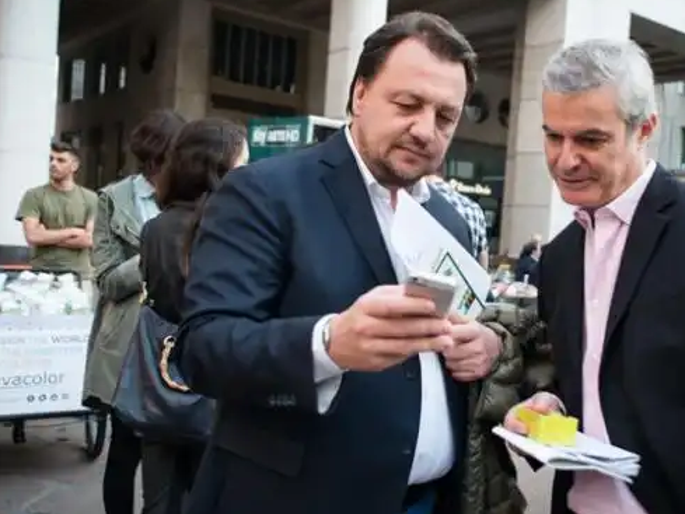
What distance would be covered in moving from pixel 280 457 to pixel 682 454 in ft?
2.40

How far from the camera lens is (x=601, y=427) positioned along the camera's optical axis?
1535mm

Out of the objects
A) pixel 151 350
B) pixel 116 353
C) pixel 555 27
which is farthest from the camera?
pixel 555 27

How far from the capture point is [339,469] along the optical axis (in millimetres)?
1480

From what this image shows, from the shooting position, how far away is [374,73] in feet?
5.34

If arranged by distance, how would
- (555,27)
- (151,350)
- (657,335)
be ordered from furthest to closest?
(555,27), (151,350), (657,335)

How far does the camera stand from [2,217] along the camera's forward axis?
1067cm

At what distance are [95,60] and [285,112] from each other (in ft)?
23.2

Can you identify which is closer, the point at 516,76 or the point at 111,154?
the point at 516,76

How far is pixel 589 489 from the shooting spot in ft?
5.26

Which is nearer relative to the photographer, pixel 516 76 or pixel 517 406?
pixel 517 406

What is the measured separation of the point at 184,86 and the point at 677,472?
20137mm

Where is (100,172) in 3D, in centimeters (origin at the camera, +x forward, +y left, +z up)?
(2557, 737, 259)

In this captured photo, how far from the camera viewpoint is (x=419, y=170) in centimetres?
161

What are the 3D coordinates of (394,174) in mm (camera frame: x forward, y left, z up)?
(1607, -105, 165)

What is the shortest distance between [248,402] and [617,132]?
2.83 ft

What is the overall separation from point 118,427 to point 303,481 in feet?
6.97

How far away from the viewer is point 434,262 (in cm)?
144

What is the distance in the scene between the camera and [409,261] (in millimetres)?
1459

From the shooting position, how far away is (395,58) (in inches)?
62.8

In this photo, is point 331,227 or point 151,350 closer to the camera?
point 331,227

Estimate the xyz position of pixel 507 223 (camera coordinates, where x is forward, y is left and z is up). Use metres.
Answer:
(17.15, -3.57, 0.73)

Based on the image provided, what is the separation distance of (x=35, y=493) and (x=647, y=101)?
4.00 m
